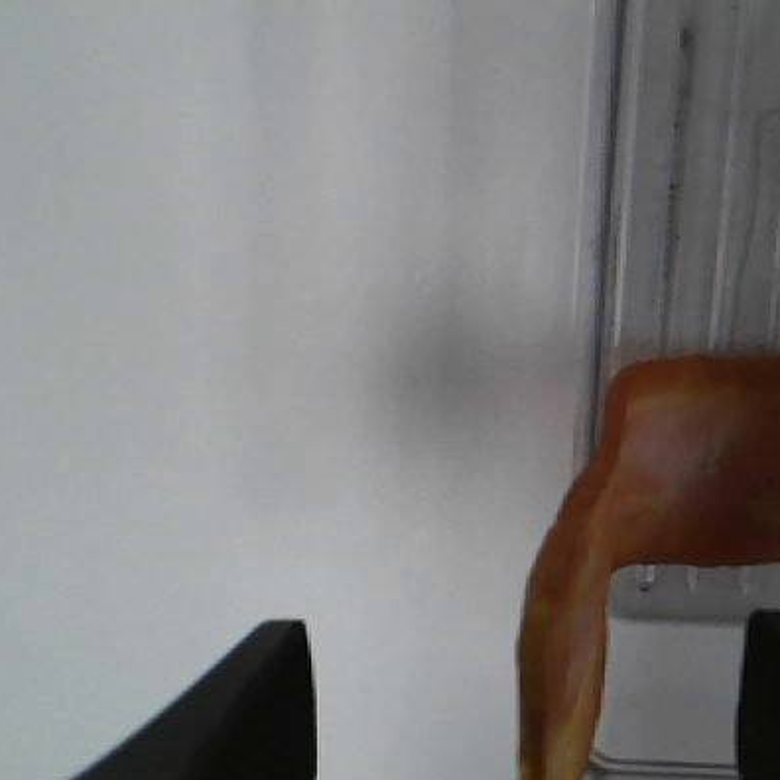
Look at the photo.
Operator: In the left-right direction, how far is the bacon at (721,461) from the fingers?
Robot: Right 41 millimeters
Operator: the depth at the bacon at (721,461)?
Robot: 193 millimeters
